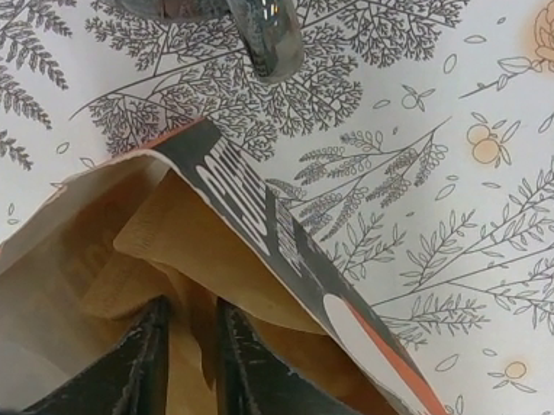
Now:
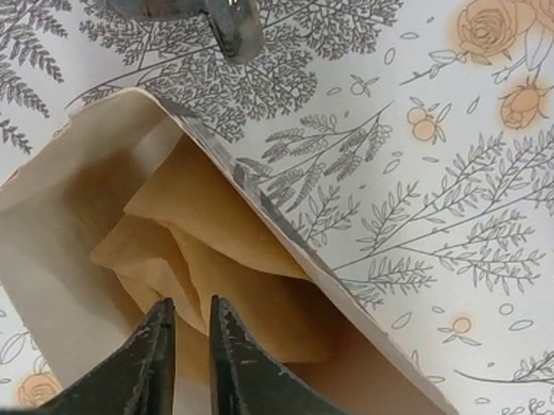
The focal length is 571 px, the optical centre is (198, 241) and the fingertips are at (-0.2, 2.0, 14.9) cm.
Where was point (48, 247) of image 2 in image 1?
[38, 316]
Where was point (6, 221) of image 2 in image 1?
out of view
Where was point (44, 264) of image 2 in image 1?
[31, 343]
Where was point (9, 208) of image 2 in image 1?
out of view
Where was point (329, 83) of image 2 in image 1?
[377, 94]
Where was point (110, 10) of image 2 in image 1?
[121, 7]
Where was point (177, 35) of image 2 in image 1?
[199, 36]
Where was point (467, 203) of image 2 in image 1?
[531, 236]
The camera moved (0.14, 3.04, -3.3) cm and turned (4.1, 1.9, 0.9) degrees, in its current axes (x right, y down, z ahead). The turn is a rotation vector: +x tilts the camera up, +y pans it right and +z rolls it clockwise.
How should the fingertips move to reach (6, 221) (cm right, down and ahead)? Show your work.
Same point in image 1: out of view, so can't triangulate
Depth ≈ 16.4 cm
Right of the camera = (x - centre x) * depth / focal length = (6 - 198) * 16.4 / 571 = -5.5 cm
Down from the camera = (y - centre y) * depth / focal length = (221 - 241) * 16.4 / 571 = -0.6 cm
Offset = (right, down, depth) - fingertips = (-5.5, -0.6, 16.4) - (-0.2, 2.0, 14.9) = (-5.3, -2.6, 1.5) cm
Between the fingers? no
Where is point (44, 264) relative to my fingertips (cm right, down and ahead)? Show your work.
Same point in image 1: (31, 343)
Lens distortion: small
Without the rotation = (31, 343) rotated by (-4.1, -1.9, -0.9) degrees = (9, 390)
Disparity in y = 390 - 264 = 126 px
Pixels from centre = 390 - 241 = 149 px
Depth = (focal length * move down - pixels from centre * move ahead) / disparity = (571 * 3.04 - 149 * (-3.3)) / 126 = (1735.84 - (-491.7)) / 126 = 2227.54 / 126 = 17.7 cm
Right of the camera = (x - centre x) * depth / focal length = (44 - 198) * 17.7 / 571 = -4.8 cm
Down from the camera = (y - centre y) * depth / focal length = (264 - 241) * 17.7 / 571 = 0.7 cm
Offset = (right, down, depth) - fingertips = (-4.8, 0.7, 17.7) - (-0.2, 2.0, 14.9) = (-4.6, -1.3, 2.8) cm
Between the fingers? no
